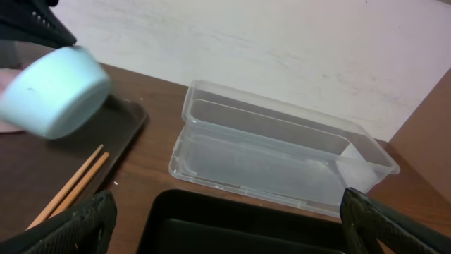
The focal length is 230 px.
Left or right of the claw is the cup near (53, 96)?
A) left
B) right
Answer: A)
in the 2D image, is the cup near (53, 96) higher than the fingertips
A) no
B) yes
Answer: B)
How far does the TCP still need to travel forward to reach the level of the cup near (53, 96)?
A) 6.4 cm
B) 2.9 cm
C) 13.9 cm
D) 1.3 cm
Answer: C)
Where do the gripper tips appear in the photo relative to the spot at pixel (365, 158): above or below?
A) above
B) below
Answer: B)
